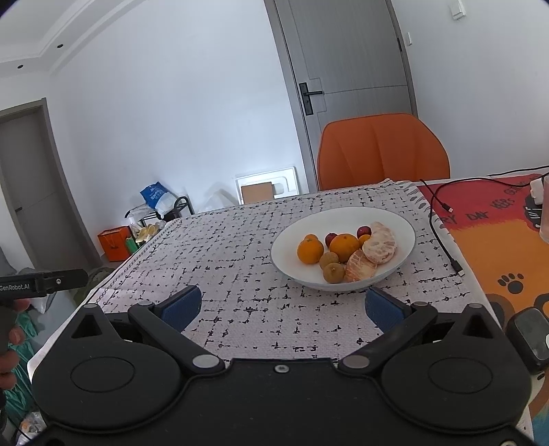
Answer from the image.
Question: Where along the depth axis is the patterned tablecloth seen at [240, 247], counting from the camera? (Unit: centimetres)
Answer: 45.9 centimetres

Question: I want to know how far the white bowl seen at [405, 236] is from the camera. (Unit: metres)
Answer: 0.327 metres

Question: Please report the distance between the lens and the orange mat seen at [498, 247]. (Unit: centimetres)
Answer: 28.6 centimetres

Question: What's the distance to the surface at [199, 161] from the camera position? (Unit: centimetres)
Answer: 191.4 centimetres

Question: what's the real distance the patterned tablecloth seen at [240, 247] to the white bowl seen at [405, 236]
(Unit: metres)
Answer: 0.280 metres

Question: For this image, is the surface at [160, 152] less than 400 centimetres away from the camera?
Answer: yep

